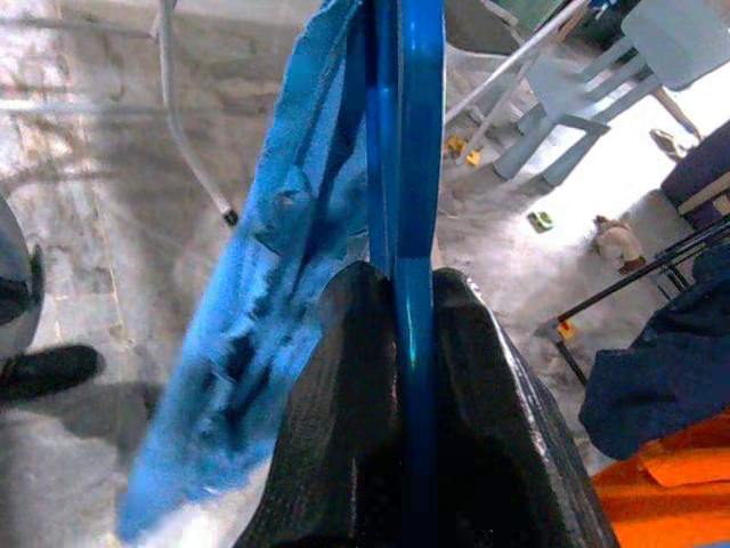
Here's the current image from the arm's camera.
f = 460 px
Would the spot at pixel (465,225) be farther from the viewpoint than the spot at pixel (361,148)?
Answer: yes
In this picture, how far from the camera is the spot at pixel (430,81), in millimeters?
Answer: 64
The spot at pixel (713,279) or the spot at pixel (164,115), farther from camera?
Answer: spot at pixel (164,115)
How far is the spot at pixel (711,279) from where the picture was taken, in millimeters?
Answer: 570
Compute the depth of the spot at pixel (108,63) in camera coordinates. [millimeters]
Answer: 1008
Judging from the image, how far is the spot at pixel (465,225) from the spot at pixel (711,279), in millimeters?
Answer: 722
